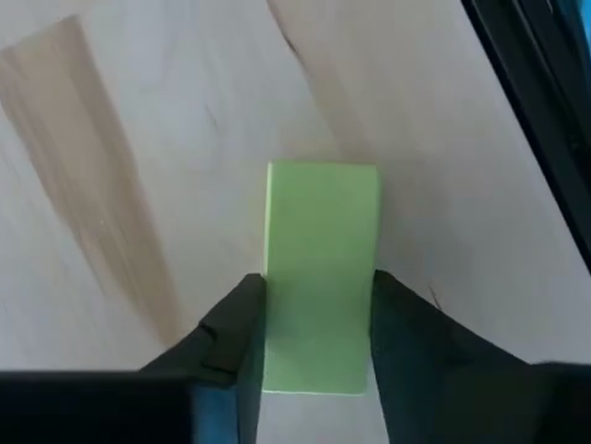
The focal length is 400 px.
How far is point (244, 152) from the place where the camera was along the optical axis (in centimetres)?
10.8

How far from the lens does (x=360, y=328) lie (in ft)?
0.328

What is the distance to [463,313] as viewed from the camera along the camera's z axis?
11.5 cm

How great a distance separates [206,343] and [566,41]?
120 mm

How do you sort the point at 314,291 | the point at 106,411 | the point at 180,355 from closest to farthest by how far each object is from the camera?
the point at 106,411 < the point at 180,355 < the point at 314,291

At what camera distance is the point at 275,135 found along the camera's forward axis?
4.28 inches

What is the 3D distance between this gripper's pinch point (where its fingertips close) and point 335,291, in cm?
1.2

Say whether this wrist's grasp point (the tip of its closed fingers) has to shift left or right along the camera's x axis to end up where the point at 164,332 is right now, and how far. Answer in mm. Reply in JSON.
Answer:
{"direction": "left", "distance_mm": 43}

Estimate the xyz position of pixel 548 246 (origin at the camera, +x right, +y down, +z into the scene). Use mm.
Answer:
(72, 7, 115)

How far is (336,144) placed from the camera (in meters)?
0.110

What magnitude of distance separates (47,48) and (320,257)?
0.092m

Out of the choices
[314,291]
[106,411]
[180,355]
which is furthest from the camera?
[314,291]

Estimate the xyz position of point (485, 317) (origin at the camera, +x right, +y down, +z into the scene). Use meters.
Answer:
(0.054, 0.027, 0.115)

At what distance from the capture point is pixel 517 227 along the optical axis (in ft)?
0.376

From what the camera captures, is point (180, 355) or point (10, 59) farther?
point (10, 59)

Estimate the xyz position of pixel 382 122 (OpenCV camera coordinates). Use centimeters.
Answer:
(2.4, -2.7, 11.0)

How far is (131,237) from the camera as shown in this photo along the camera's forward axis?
0.108 meters

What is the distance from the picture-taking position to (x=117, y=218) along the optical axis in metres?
0.108

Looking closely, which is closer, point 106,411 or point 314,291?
point 106,411

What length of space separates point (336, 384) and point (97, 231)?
0.249 ft

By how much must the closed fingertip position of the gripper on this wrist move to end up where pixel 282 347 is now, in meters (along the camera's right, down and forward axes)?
(-0.009, 0.012, -0.009)

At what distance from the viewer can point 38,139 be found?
0.347 feet

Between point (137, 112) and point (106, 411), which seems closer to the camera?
point (106, 411)

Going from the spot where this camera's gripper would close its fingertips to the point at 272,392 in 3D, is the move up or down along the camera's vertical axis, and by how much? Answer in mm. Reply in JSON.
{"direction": "down", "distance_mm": 24}

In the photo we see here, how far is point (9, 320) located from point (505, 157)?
14.7 cm

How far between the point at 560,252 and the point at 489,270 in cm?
2.1

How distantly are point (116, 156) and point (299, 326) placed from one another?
0.067 metres
